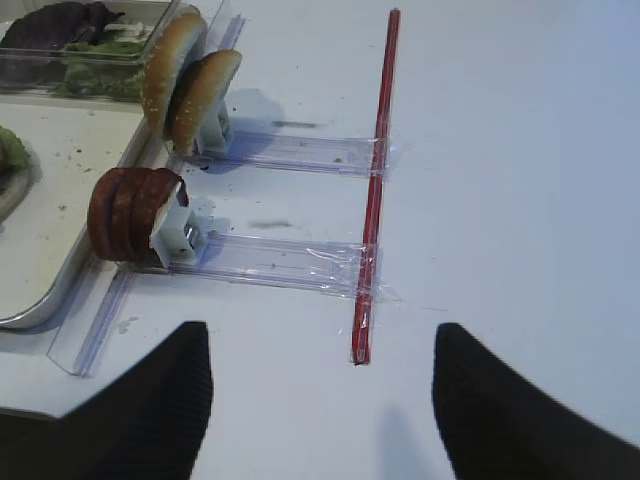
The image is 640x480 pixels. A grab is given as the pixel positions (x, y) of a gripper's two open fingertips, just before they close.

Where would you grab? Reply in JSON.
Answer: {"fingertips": [[76, 252], [208, 193]]}

